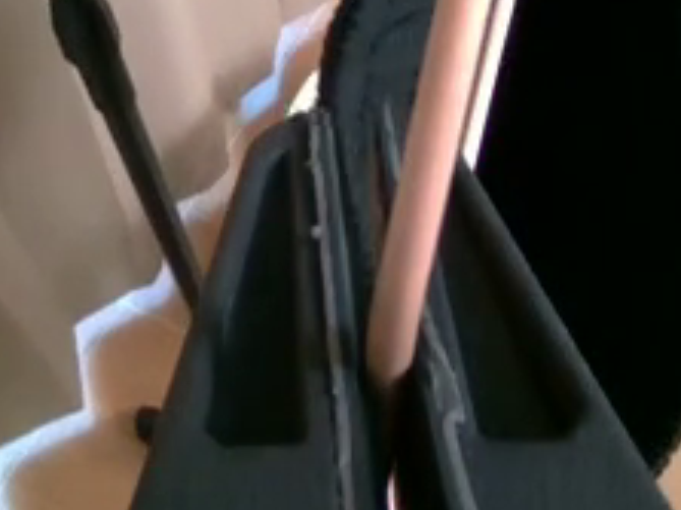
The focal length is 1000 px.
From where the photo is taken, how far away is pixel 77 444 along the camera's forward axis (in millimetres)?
1179

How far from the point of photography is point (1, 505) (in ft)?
3.750

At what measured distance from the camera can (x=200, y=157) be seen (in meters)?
1.304

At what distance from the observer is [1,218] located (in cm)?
96.3

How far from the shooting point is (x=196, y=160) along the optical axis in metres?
1.299

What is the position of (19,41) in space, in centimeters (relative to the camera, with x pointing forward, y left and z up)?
(87.2, 29.1, 19.4)

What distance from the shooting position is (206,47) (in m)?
1.205

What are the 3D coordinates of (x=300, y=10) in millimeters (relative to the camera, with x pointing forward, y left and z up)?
(1407, 59, 352)

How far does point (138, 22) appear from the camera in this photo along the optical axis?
1050 mm

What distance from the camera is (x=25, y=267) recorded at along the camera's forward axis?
103.7cm

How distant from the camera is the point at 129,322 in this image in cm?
127.1
